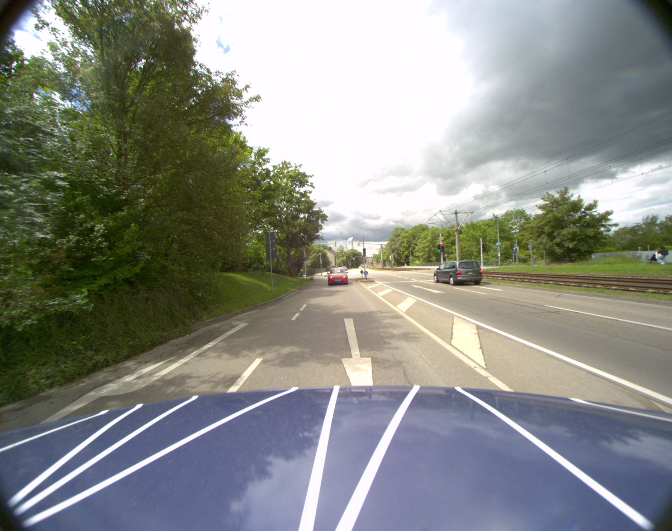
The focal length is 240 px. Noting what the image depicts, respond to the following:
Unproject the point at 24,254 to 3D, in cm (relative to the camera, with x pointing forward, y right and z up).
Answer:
(355, -471, 20)

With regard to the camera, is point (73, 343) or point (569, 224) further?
point (569, 224)

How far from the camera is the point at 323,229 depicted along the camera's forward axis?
96.7 feet

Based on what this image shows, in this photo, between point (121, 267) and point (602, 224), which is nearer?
point (121, 267)

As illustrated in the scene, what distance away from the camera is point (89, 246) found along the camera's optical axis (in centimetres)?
508

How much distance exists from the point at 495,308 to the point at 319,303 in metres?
6.86

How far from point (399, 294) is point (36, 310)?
11.9m

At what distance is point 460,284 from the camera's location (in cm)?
1498

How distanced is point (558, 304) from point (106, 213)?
1416 centimetres

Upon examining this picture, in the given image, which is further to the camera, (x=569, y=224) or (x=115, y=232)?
(x=569, y=224)

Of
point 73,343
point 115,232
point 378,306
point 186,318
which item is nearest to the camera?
point 73,343

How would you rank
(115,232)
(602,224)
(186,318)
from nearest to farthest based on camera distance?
(115,232)
(186,318)
(602,224)

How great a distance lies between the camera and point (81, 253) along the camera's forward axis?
14.3 feet

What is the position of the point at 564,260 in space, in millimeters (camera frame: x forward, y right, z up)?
(29522, 28353, 974)

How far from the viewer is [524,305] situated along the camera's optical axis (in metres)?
8.44

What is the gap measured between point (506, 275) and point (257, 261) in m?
33.3

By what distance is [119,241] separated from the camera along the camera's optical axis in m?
5.12

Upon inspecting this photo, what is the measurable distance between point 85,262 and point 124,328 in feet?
5.22

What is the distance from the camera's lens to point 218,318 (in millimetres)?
7823

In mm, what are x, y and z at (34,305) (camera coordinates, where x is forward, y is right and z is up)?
(3606, -4634, -572)

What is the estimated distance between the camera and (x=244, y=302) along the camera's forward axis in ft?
35.7

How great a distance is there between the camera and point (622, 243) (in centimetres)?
4835

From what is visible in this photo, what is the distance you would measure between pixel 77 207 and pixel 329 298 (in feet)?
31.3
